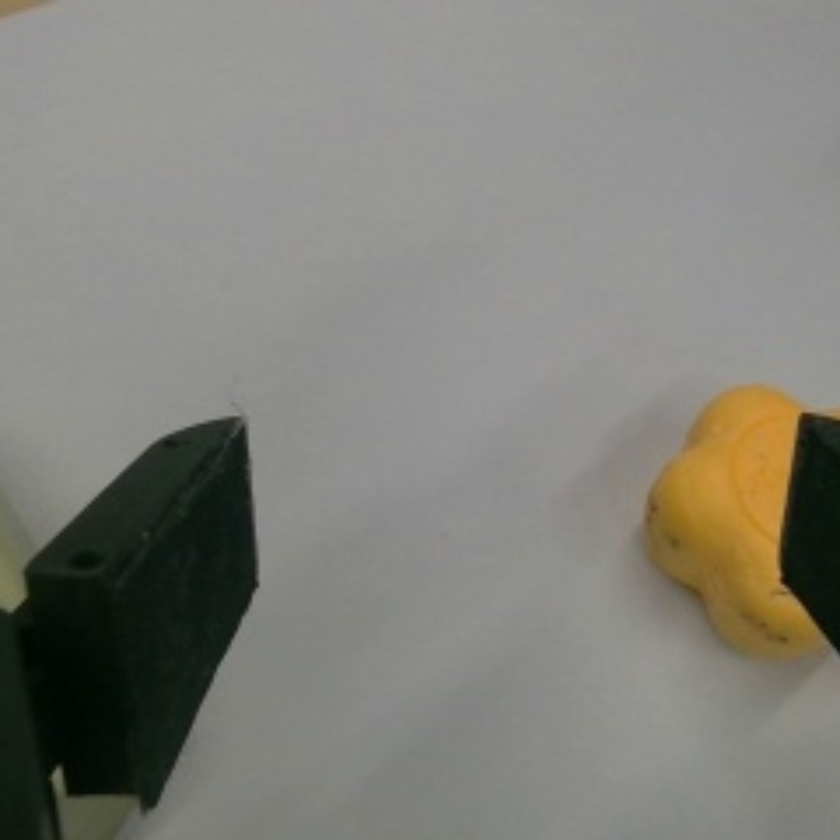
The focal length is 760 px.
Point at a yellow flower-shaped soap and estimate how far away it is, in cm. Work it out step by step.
Pixel: (715, 502)
Edge pixels: (719, 395), (739, 650)
Size in pixels = sqrt((739 - 719)^2 + (650 - 395)^2) = 256 px
Physical size ≈ 6.1 cm
Depth = focal length * physical size / size in pixels = 760 * 6.1 / 256 = 18.1 cm
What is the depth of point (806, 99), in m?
0.309
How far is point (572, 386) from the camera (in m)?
0.225
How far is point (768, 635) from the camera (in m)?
0.163
